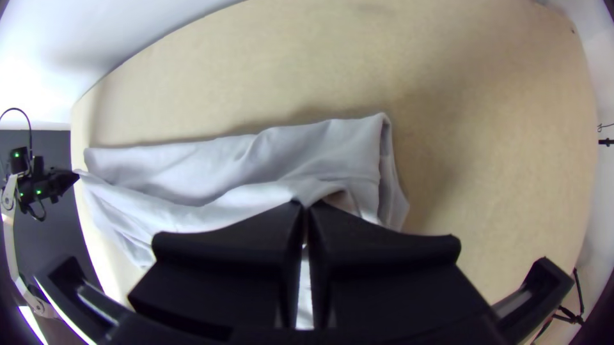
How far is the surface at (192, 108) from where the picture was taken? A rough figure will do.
203 millimetres

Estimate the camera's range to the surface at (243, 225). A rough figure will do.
62 millimetres

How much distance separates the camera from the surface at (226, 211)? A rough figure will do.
163 millimetres

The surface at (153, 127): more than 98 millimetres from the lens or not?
Yep

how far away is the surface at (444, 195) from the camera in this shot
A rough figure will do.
140 millimetres

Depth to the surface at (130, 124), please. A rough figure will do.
242 millimetres

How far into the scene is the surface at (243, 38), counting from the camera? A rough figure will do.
184 millimetres

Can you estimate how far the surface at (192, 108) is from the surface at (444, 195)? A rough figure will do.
243 millimetres

